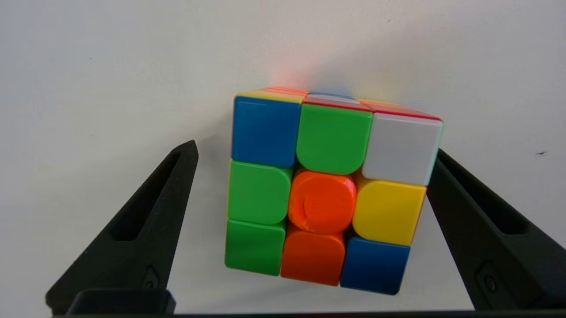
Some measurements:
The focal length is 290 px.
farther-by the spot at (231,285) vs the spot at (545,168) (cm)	3.6
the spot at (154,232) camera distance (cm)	7.8
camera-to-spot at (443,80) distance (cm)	12.2
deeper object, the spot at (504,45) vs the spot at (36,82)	spot at (36,82)
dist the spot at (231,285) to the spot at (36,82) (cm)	14.7
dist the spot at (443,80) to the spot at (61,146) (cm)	19.2
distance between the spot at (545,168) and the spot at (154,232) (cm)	16.1
